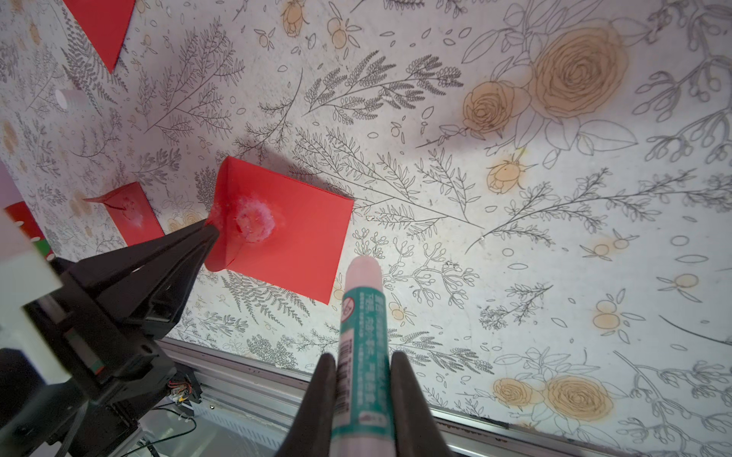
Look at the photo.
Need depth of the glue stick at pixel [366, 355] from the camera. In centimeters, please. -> approximately 7.8 cm
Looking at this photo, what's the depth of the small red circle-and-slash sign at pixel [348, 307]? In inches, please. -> approximately 3.7 in
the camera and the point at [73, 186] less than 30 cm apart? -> no
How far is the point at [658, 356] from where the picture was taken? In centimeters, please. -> approximately 14.5 cm
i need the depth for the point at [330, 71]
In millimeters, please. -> approximately 171 mm
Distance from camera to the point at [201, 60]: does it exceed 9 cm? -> yes
